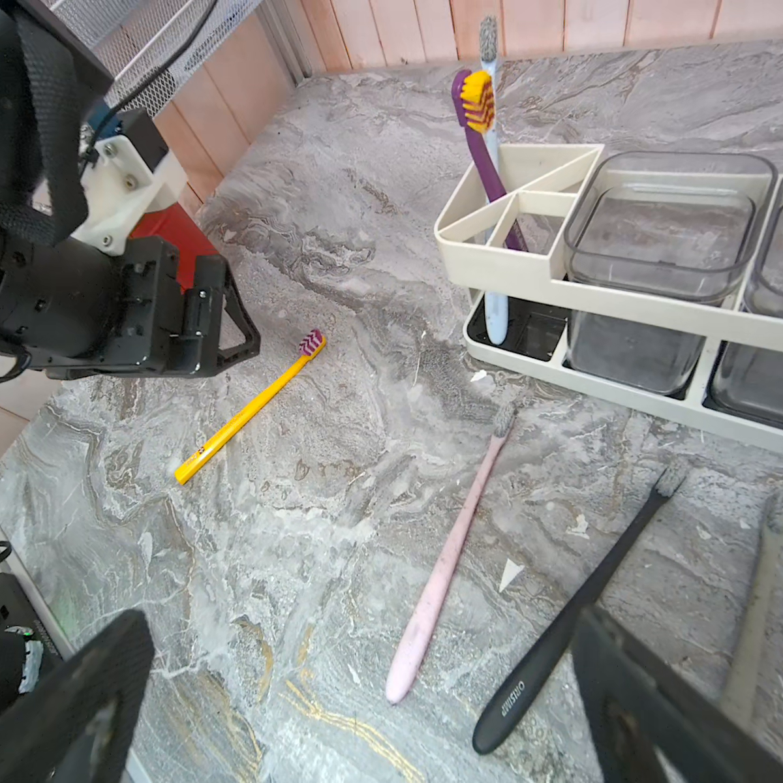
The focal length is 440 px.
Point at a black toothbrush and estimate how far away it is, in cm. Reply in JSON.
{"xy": [514, 697], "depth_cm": 23.2}
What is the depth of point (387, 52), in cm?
65.8
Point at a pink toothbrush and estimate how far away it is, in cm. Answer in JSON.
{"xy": [418, 631], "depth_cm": 26.4}
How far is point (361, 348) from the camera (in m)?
0.398
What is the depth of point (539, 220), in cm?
26.0
